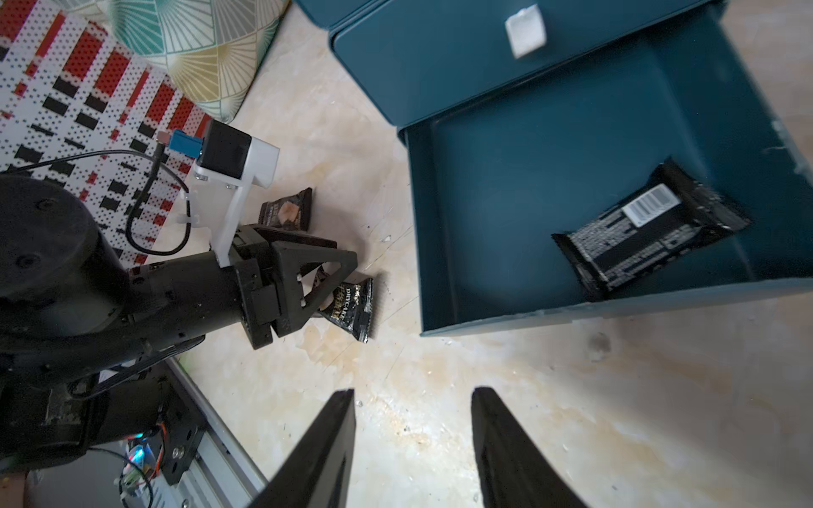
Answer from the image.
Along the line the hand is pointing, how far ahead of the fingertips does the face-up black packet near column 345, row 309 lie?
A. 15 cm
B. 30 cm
A
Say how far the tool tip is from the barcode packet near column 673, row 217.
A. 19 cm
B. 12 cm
A
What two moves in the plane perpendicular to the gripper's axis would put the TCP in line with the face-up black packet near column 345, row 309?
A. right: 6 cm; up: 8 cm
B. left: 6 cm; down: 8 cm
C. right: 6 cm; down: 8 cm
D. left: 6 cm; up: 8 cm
B
